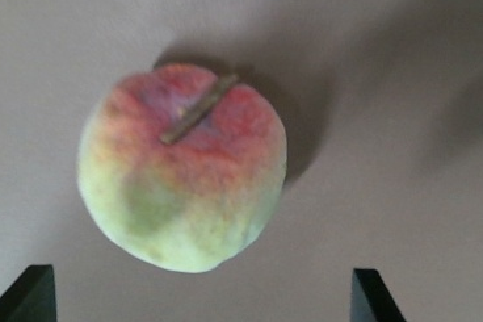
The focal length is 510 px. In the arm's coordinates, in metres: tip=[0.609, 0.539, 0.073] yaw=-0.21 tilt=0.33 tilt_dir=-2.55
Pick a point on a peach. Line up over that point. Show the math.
Peach: at (183, 204)
Where the gripper would land: (216, 258)
Error right in the picture ≈ -0.009 m
Error up in the picture ≈ 0.024 m
Picture right, in the arm's axes = (cos(yaw), sin(yaw)) = (cos(-0.21), sin(-0.21)) = (0.978, -0.208)
Picture up, in the arm's axes = (-sin(yaw), cos(yaw)) = (0.208, 0.978)
Move = error right * picture right + error up * picture up = -0.009 * (0.978, -0.208) + 0.024 * (0.208, 0.978) = (-0.004, 0.025) m
Goal = tip + move = (0.609, 0.539) + (-0.004, 0.025) = (0.605, 0.564) m
Length of the move = sqrt((-0.004)^2 + 0.025^2) = 0.025 m
Lined up before the move (within 0.02 m)? 0.025 >= 0.02, so no
